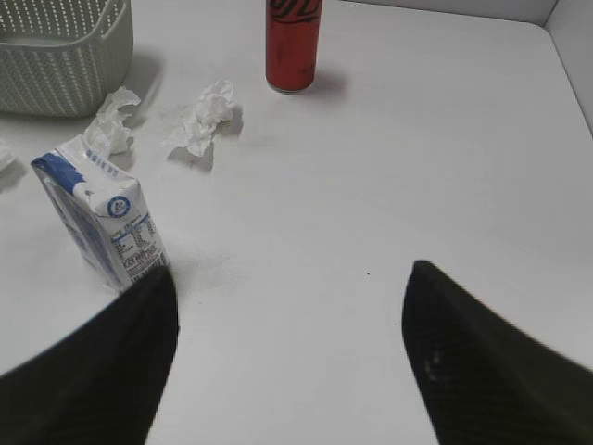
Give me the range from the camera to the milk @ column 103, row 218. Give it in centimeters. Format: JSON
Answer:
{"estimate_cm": 24.6}
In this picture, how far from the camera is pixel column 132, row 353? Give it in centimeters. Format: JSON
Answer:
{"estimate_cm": 9.0}
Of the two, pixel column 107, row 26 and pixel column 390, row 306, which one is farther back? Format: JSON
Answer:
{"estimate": "pixel column 107, row 26"}
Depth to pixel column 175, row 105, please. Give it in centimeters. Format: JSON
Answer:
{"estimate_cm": 47.5}
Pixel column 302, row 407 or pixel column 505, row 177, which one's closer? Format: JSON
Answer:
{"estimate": "pixel column 302, row 407"}
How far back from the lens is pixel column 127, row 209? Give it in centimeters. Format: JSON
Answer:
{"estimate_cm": 25.5}
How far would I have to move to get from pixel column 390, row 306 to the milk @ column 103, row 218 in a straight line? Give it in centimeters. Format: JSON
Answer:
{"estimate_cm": 21.2}
